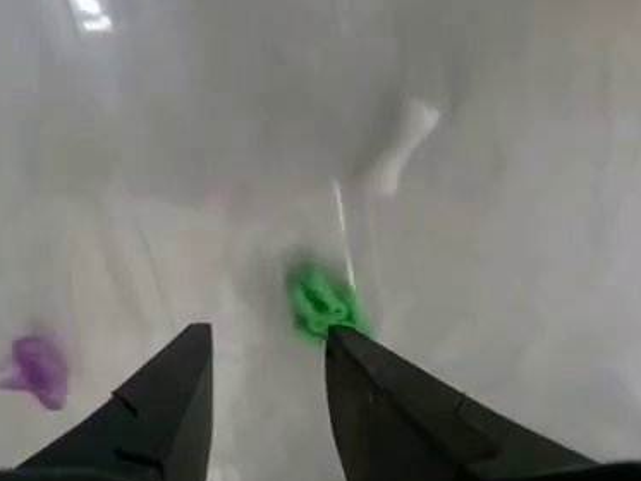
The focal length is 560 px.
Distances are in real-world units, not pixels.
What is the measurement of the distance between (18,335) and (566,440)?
177 millimetres

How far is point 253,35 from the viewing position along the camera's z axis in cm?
12.9

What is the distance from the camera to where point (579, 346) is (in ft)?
0.596

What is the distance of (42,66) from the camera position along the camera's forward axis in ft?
0.398

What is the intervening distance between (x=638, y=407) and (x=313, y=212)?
13.0cm

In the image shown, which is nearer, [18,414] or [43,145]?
[43,145]

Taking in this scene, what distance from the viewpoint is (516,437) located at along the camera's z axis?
0.069 m

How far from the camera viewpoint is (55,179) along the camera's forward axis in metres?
0.132

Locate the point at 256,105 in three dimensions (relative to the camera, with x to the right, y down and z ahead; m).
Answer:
(-0.016, -0.032, 0.135)

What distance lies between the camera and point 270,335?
160 mm

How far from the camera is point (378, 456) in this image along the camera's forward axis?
83 mm

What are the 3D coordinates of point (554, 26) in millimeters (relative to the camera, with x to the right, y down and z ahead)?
(54, -50, 142)

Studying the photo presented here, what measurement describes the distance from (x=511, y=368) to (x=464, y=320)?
0.025 m

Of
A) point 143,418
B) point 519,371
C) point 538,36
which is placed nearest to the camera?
point 143,418

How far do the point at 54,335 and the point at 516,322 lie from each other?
0.134m

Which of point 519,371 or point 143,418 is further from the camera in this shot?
point 519,371

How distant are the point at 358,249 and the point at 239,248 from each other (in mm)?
32

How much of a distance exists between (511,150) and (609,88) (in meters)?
0.026

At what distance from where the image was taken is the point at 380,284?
161 millimetres

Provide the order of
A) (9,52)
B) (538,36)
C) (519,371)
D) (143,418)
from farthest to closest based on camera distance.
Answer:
(519,371) > (538,36) > (9,52) > (143,418)

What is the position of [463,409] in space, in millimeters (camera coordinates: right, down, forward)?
(18, 22, 75)

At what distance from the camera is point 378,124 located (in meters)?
0.143

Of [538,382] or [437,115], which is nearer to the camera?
[437,115]
